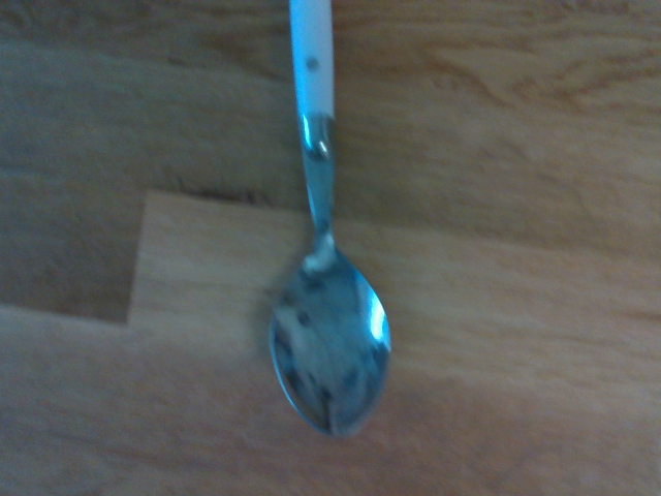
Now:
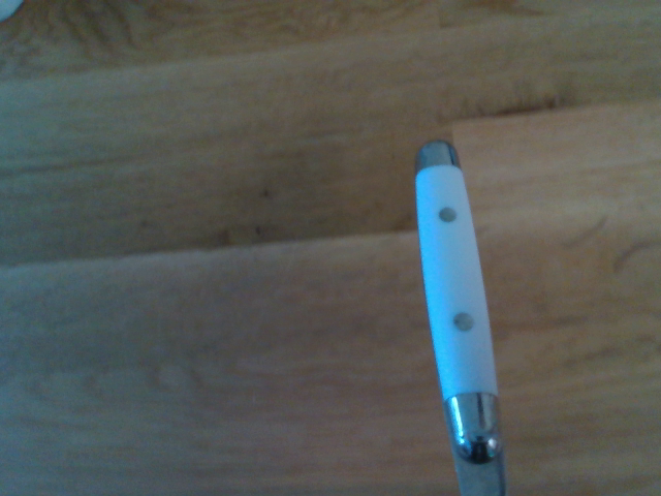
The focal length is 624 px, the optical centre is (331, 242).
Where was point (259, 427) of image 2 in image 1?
out of view
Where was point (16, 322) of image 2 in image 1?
out of view
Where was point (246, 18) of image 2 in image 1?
out of view
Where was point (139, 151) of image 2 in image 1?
out of view
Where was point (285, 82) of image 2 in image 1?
out of view
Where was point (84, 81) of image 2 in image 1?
out of view
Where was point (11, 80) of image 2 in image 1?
out of view
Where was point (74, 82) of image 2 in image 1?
out of view
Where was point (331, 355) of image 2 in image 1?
out of view
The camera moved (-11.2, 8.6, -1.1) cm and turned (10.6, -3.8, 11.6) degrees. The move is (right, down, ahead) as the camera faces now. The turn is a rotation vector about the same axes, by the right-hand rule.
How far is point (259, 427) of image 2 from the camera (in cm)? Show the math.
Same point in image 1: out of view, so can't triangulate
Estimated depth ≈ 23.8 cm
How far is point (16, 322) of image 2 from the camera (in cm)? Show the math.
Same point in image 1: out of view, so can't triangulate
Estimated depth ≈ 27.0 cm
